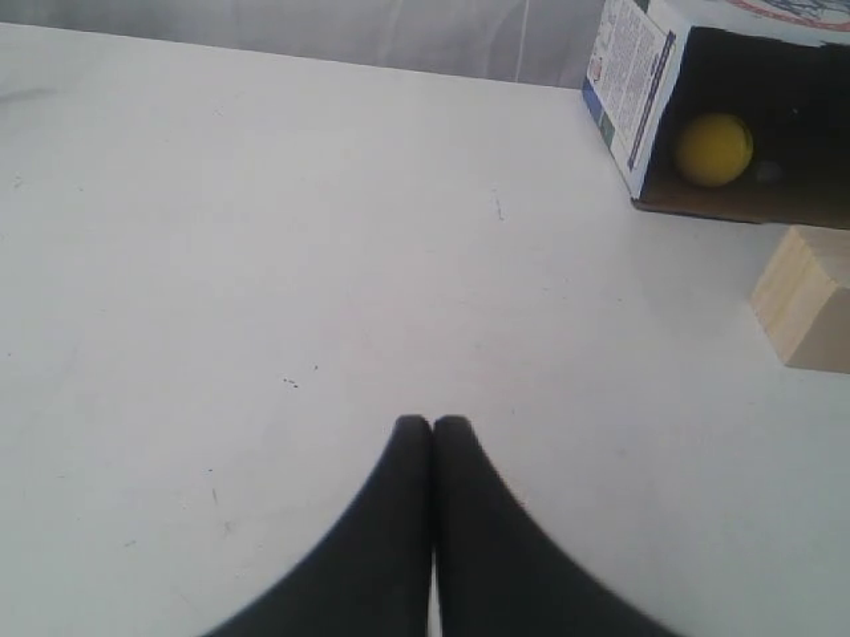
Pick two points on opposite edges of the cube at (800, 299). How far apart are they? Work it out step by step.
True span ≈ 8.1 cm
Endpoints: (800, 227), (800, 368)
Apparent span = 368 − 227 = 141 px
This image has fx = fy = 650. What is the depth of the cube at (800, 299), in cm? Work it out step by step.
Depth = focal length × true span ÷ apparent span = 650 × 8.1 ÷ 141 = 37.3 cm
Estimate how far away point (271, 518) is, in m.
0.261
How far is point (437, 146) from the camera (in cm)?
54.8
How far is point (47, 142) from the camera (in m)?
0.477
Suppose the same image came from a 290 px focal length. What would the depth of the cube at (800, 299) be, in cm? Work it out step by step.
Depth = focal length × true span ÷ apparent span = 290 × 8.1 ÷ 141 = 16.7 cm
